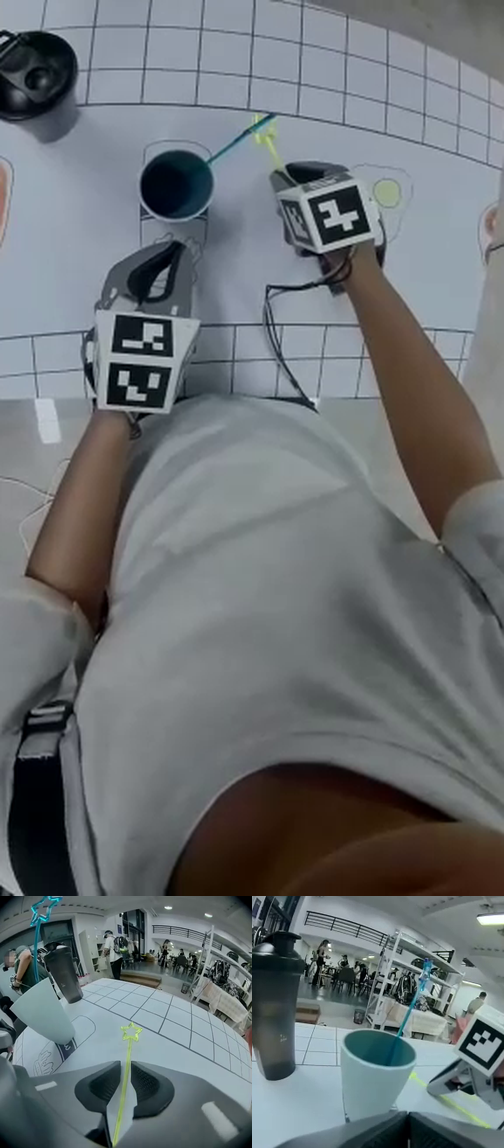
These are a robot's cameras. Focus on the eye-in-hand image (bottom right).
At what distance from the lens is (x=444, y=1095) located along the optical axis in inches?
9.09

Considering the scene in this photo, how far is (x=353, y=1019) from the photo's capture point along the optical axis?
3.01 metres

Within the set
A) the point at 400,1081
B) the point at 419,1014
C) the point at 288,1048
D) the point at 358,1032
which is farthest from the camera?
the point at 419,1014

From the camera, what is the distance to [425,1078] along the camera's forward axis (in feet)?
0.93

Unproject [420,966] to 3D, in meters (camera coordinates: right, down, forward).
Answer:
(0.878, -1.220, 2.726)

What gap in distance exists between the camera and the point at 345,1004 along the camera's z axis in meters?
2.96

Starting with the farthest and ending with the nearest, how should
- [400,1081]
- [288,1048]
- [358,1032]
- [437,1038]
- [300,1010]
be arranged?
1. [300,1010]
2. [437,1038]
3. [288,1048]
4. [358,1032]
5. [400,1081]

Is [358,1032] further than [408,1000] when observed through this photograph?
No

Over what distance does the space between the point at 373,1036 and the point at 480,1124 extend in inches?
10.63

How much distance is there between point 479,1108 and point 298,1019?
8.414 ft

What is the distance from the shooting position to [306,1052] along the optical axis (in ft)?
0.93

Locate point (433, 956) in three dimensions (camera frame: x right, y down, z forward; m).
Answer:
(1.057, -1.381, 2.478)

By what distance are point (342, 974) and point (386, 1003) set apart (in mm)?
2338

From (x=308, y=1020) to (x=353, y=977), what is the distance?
2.04 metres

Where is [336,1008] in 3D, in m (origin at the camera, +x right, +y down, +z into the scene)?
(-0.907, -0.293, 2.917)

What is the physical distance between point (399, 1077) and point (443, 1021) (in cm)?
166.0

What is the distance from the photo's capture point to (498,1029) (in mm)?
119

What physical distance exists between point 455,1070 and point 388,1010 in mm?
1771

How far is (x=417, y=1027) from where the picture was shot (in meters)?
1.44

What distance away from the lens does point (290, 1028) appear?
0.19 m

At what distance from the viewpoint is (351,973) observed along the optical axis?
3780 mm

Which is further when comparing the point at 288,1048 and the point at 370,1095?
the point at 288,1048

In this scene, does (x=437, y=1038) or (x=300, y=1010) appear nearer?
(x=437, y=1038)
